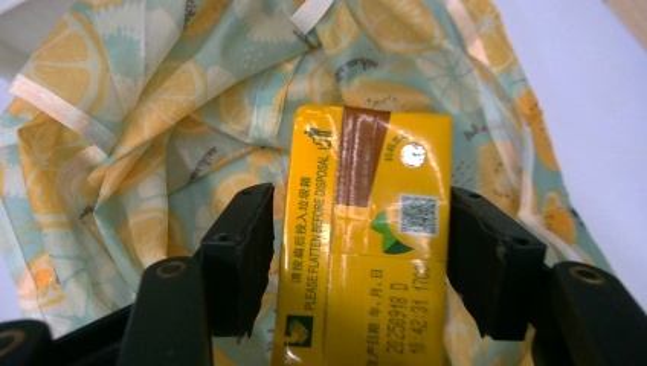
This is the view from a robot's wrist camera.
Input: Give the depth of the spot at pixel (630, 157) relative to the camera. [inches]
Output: about 8.3 inches
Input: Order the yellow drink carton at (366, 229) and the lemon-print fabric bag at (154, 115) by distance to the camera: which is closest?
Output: the yellow drink carton
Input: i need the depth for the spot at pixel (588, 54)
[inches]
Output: about 8.5 inches
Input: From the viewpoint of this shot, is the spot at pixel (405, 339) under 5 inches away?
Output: yes
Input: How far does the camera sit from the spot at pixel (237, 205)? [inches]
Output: about 3.4 inches
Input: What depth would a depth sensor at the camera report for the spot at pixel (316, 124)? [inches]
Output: about 3.2 inches
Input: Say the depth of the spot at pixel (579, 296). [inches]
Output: about 2.2 inches
